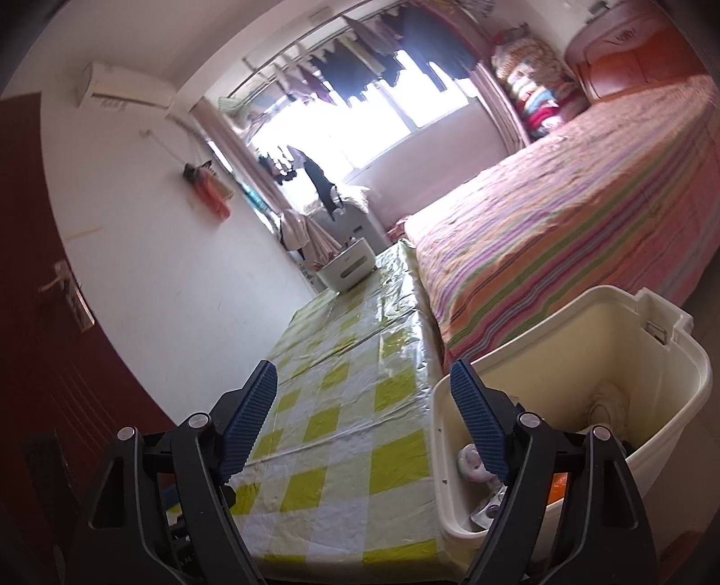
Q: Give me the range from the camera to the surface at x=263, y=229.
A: Approximately 1.81 meters
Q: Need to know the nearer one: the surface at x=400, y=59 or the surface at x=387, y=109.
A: The surface at x=400, y=59
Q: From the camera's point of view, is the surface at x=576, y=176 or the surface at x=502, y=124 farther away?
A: The surface at x=502, y=124
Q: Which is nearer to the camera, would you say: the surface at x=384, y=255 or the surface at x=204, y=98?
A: The surface at x=384, y=255
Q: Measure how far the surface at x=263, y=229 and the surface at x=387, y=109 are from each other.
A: Approximately 1.89 meters
